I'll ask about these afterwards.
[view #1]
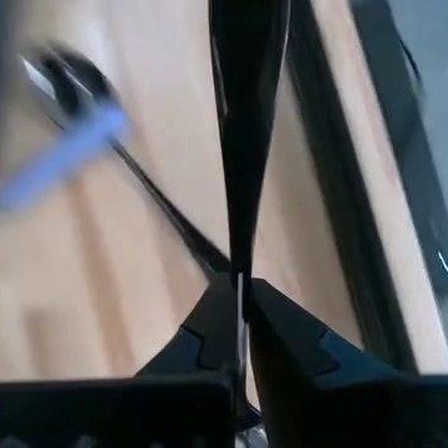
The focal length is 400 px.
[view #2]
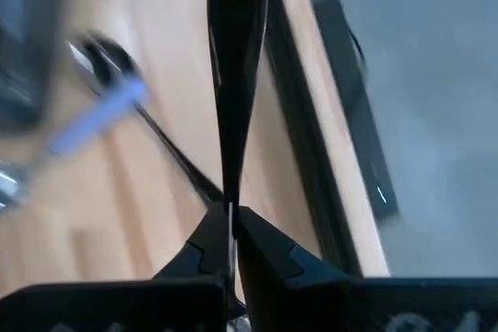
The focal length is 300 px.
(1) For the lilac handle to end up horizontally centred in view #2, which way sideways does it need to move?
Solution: right
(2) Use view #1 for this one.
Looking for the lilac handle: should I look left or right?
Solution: left
